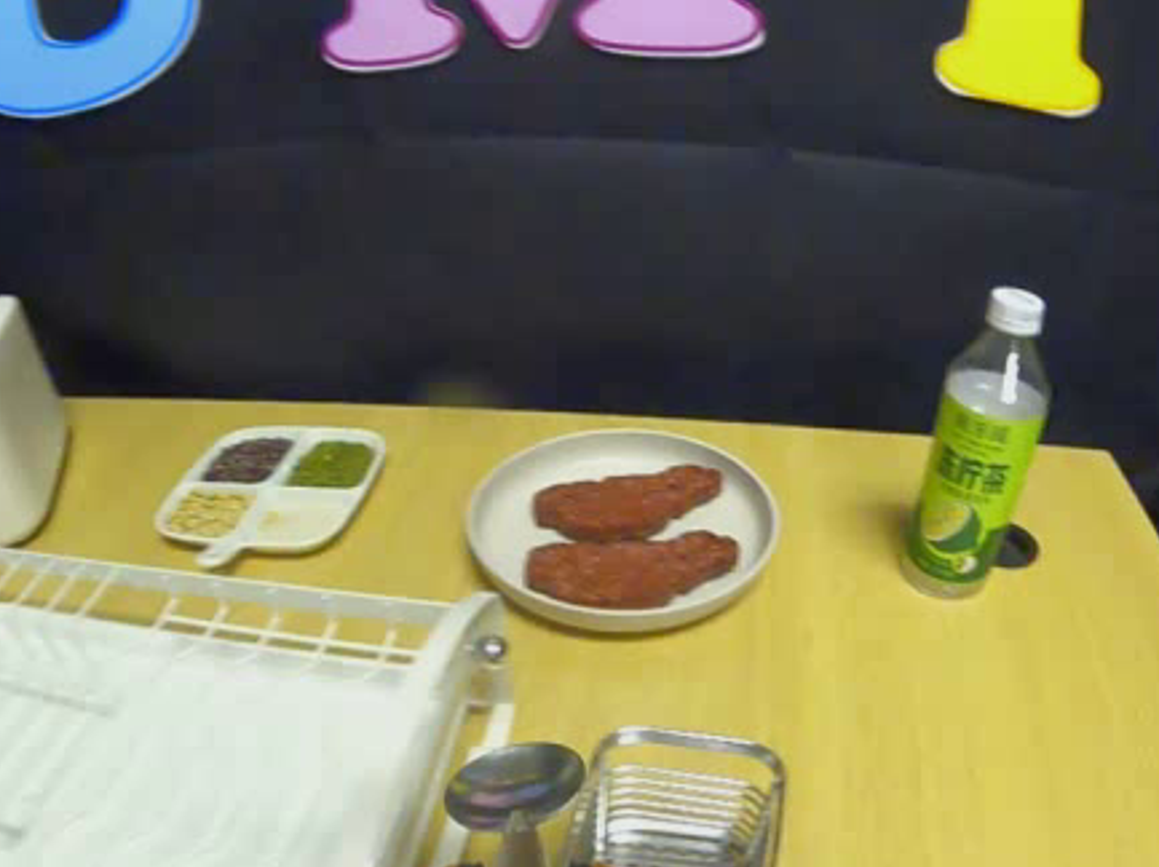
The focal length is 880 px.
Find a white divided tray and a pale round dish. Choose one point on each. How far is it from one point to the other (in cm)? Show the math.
White divided tray: at (271, 491), depth ≈ 62.6 cm
Pale round dish: at (627, 531), depth ≈ 56.4 cm
Difference in the image plane ≈ 25.6 cm
Depth difference = 62.6 − 56.4 = 6.2 cm
Total distance = √(difference in the image plane² + depth difference²) = √(25.6² + 6.2²) = 26.3 cm
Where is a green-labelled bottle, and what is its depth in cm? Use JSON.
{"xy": [978, 448], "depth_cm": 43.8}
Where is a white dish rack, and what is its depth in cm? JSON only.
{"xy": [116, 742], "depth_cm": 42.9}
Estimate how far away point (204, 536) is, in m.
0.587
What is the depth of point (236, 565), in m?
0.569
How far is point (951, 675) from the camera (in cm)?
45.3
